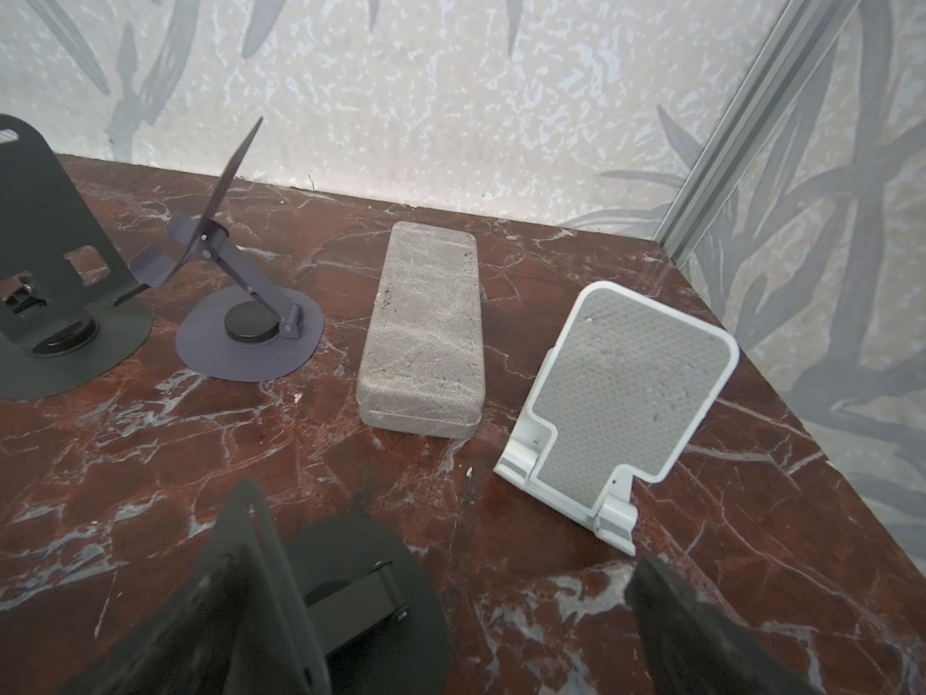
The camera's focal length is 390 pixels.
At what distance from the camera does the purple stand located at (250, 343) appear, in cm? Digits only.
23.8
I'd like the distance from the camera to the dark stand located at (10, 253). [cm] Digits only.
16.9
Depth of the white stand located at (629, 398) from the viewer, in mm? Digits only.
172
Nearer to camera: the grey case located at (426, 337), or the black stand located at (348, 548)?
black stand
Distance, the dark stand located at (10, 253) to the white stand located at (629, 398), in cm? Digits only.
27.7
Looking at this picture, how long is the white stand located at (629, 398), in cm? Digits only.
10.2
